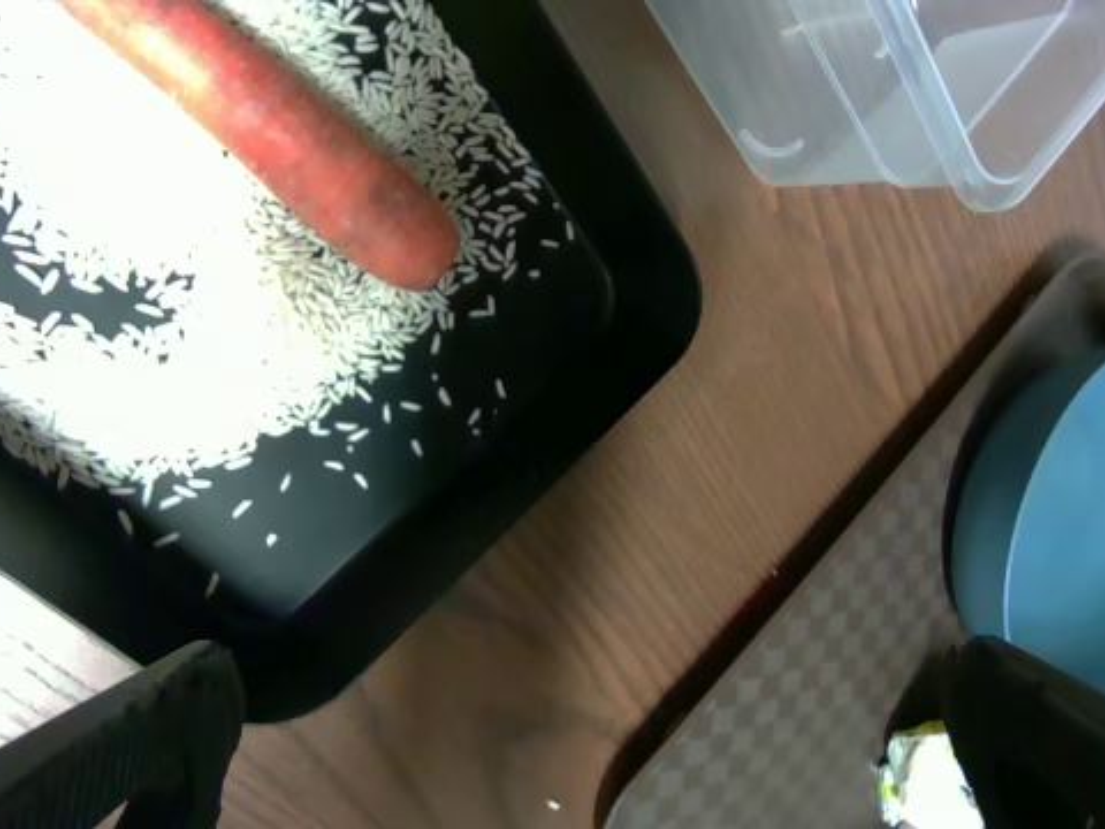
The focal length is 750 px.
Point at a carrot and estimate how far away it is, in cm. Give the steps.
Pixel: (254, 102)
Opposite edges: (236, 155), (305, 78)
Apparent size = √((305 − 236)² + (155 − 78)²) = 103 px
Actual size ≈ 2.7 cm
Distance = focal length × actual size ÷ apparent size = 750 × 2.7 ÷ 103 = 19.7 cm
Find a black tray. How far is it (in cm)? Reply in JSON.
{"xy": [305, 622], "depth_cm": 23.0}
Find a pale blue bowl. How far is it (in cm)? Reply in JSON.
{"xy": [1092, 487], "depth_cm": 43.1}
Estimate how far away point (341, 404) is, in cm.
22.8
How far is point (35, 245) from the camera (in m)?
0.184
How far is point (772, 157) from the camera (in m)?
0.273
